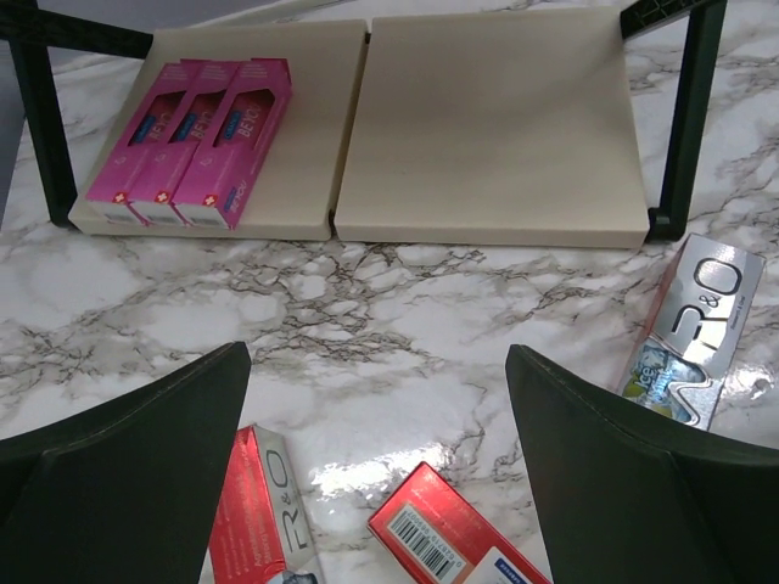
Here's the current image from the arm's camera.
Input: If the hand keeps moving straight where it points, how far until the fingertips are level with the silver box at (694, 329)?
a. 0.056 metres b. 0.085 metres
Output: b. 0.085 metres
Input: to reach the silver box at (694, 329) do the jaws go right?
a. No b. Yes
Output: b. Yes
